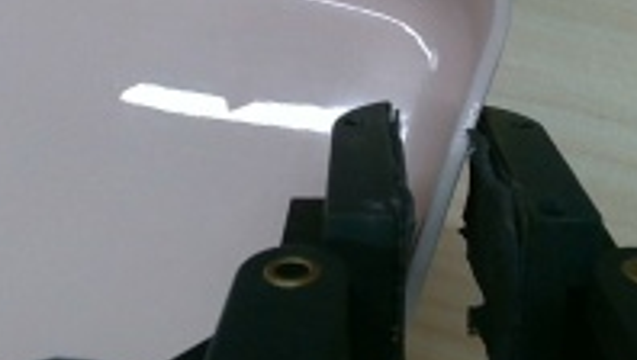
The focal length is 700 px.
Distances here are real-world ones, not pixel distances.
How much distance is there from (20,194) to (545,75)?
151 mm

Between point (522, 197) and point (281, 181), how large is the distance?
0.093 meters

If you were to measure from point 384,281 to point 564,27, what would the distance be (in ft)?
0.518

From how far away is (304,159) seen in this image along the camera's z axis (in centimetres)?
16.8

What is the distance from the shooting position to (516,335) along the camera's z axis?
8.0cm

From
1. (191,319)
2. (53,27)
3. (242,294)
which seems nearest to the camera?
(242,294)

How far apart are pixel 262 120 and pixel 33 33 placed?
7.0 cm

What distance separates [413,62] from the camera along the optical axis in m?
0.170

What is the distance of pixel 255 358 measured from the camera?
0.063 m

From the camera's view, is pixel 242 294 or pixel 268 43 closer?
pixel 242 294

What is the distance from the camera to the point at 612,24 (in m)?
0.207

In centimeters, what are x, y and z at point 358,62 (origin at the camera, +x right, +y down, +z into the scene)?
(1.0, -2.9, 17.3)

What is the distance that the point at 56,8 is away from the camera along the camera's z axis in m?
0.192

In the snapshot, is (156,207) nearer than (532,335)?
No

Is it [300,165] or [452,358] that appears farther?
[452,358]

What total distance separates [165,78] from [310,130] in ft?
0.137

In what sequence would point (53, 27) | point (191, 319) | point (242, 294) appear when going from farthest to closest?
1. point (53, 27)
2. point (191, 319)
3. point (242, 294)

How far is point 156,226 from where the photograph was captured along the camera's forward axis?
17.3cm

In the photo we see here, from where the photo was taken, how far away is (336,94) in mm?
172

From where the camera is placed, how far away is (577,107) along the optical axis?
0.204 m

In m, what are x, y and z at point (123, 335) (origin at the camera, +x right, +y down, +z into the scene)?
(-0.044, 0.035, 0.166)

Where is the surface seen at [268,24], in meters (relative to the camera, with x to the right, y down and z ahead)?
(-0.013, -0.041, 0.180)

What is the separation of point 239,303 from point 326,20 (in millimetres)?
120
